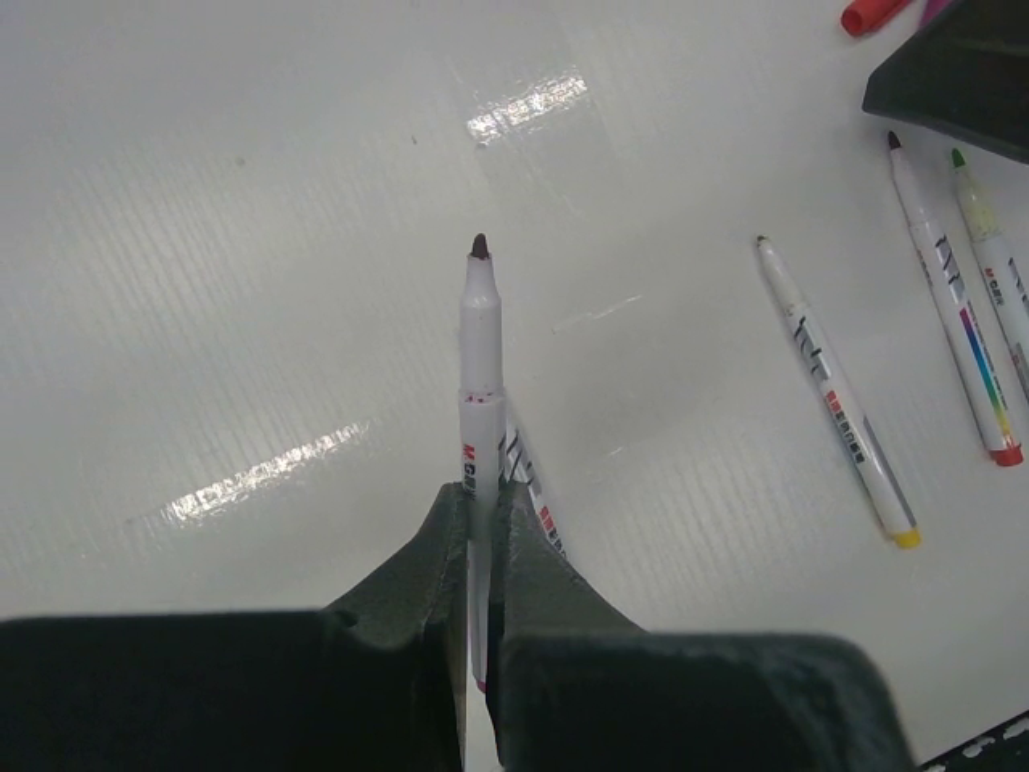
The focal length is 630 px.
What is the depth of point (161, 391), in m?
0.215
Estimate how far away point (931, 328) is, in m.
0.239
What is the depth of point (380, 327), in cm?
22.1
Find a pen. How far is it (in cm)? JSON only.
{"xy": [852, 422], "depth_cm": 23.1}
